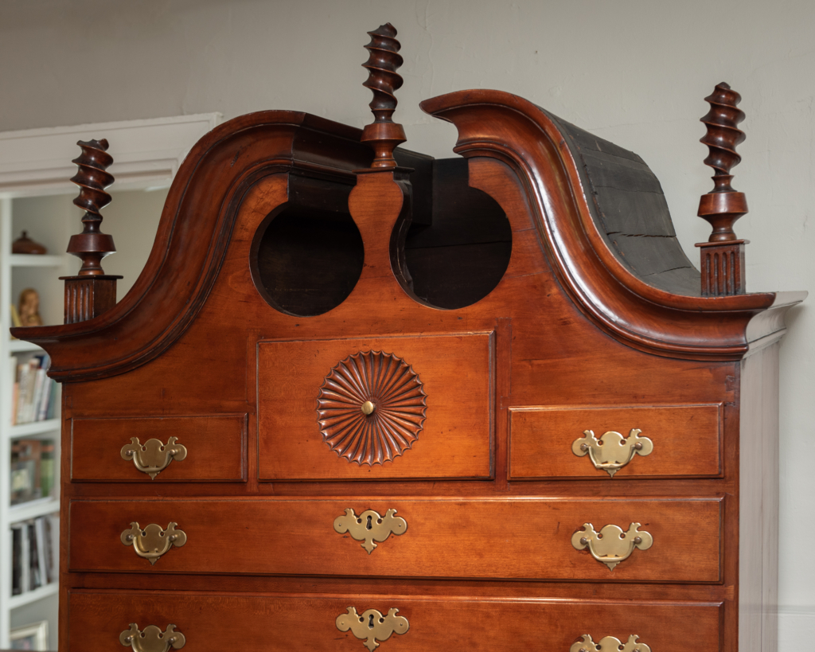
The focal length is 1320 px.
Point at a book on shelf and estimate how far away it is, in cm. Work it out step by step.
Location: (32, 554)
Edges: (27, 591), (38, 517)
Span in the image = √((38 - 27)² + (591 - 517)²) = 75 px
Actual span ≈ 23.8 cm
Distance = focal length · actual span / span in the image = 1320 · 23.8 / 75 = 418.9 cm
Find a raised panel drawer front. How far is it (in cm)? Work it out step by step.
Location: (401, 546)
Edges: (73, 536), (719, 541)
Span in the image = √((719 - 73)² + (541 - 536)²) = 646 px
Actual span ≈ 87.8 cm
Distance = focal length · actual span / span in the image = 1320 · 87.8 / 646 = 179.4 cm
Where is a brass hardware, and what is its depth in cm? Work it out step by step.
Location: (611, 542)
Edges: (571, 542), (653, 543)
Span in the image = √((653 - 571)² + (543 - 542)²) = 82 px
Actual span ≈ 10.6 cm
Distance = focal length · actual span / span in the image = 1320 · 10.6 / 82 = 170.6 cm
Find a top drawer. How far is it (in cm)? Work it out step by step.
Location: (376, 408)
Edges: (259, 413), (490, 404)
Span in the image = √((490 - 259)² + (413 - 404)²) = 231 px
Actual span ≈ 31.8 cm
Distance = focal length · actual span / span in the image = 1320 · 31.8 / 231 = 181.7 cm
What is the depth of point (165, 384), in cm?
190.7
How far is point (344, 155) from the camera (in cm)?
196.5
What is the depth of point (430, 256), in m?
2.247
